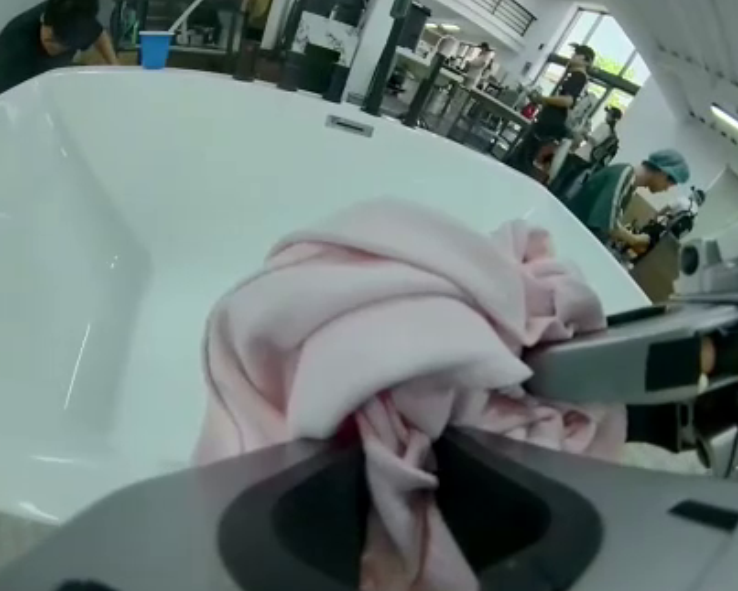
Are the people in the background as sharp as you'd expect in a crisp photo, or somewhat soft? They look somewhat soft and lacking in fine detail.
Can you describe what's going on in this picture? A gripper holds a bunched-up pink cloth over a glossy white tub, with several people and equipment in a bright indoor workspace behind it.
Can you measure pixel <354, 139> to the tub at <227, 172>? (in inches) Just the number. 11.9
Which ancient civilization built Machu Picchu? Machu Picchu was built by the Inca, in the fifteenth century.
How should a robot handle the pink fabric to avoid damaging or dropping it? It should grip a thick fold firmly and move slowly so the loose parts don't snag or slip.
